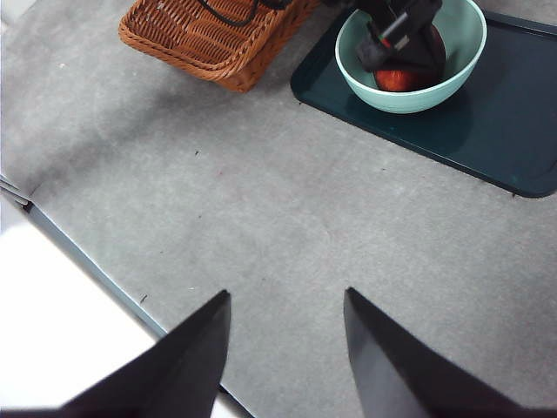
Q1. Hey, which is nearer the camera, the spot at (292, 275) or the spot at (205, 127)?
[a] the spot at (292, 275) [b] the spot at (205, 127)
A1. a

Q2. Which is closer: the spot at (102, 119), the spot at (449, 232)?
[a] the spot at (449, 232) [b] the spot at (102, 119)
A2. a

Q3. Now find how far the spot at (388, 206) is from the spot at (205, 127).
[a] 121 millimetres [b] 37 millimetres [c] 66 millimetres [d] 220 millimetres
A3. d

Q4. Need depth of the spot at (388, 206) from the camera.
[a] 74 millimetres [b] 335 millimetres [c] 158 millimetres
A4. b

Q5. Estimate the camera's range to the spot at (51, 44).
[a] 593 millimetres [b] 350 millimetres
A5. a

